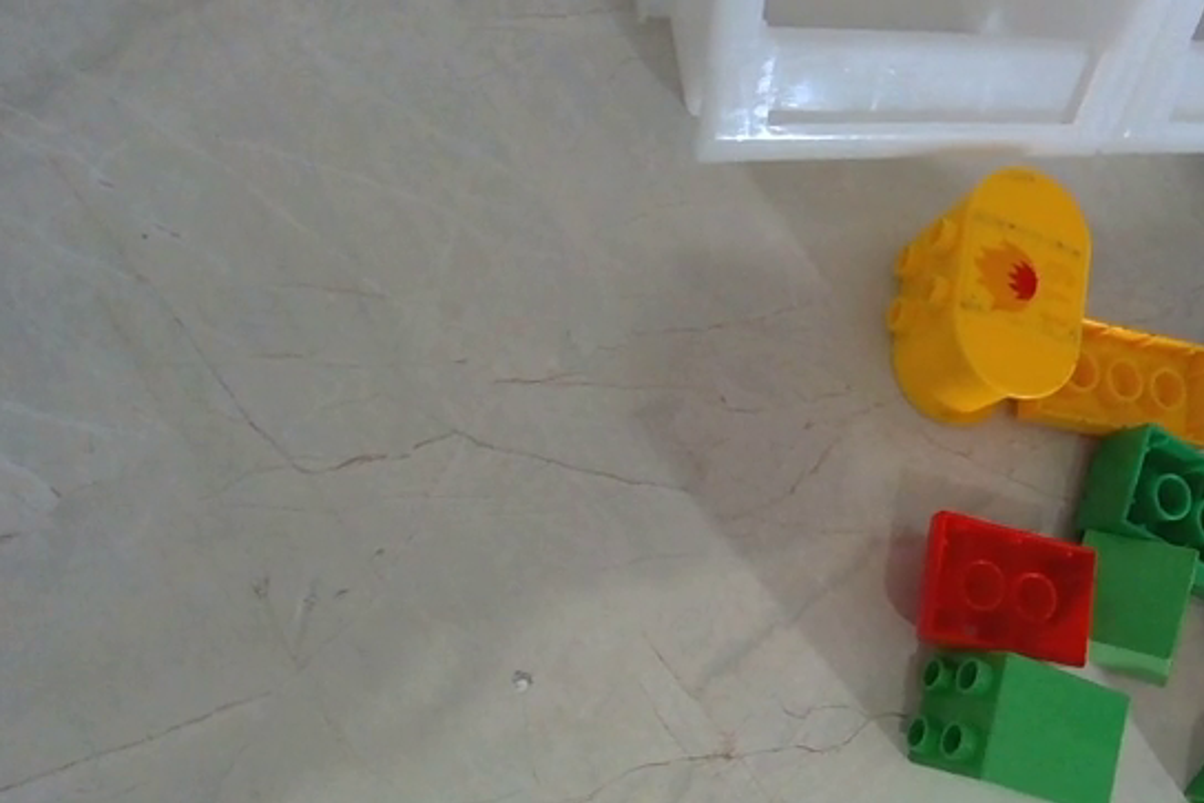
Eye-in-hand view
If you faced the camera, which of your ears, right or left, would be nearer to the green brick at (1014,722)? left
Cutting the print down the middle and keeping only the right piece, would you still have most of the rounded yellow block at (985,313)? yes
If you pan a magnifier upward starting at the photo's bottom edge, which of the green brick at (1014,722) or the rounded yellow block at (985,313) does it pass over first? the green brick
If this photo were rotated 90 degrees counterclockwise, would the rounded yellow block at (985,313) end up nearer the bottom or top? top
